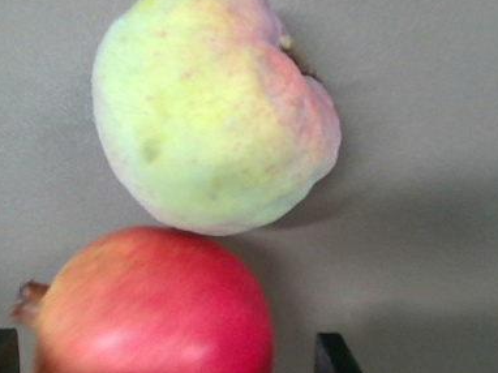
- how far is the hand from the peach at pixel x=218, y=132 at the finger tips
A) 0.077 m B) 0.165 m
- A) 0.077 m
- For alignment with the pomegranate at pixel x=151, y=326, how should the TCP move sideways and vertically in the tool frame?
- left: 0.004 m and up: 0.017 m
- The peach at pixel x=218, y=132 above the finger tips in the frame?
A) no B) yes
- B) yes
